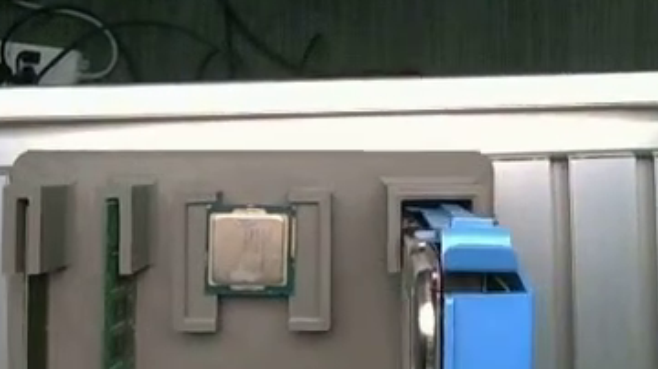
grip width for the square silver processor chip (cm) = 3.4
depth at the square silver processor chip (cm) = 29.8
